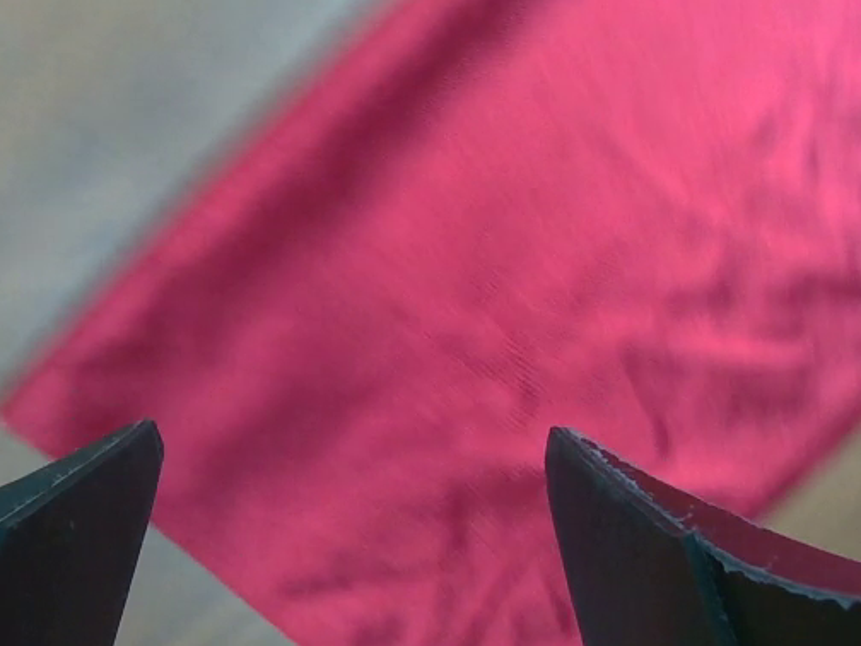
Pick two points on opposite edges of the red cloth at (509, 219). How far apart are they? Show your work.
Real size ~ 22.9 cm
Edge pixels: (347, 52), (777, 495)
Size in the image = sqrt((777 - 347)**2 + (495 - 52)**2) = 617 px
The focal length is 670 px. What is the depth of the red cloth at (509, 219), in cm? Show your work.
Distance = focal length * real size / size in the image = 670 * 22.9 / 617 = 24.9 cm
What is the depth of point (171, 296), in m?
0.226
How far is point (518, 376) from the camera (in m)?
0.240
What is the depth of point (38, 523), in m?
0.095
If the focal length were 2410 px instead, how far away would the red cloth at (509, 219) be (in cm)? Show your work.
Distance = focal length * real size / size in the image = 2410 * 22.9 / 617 = 89.4 cm
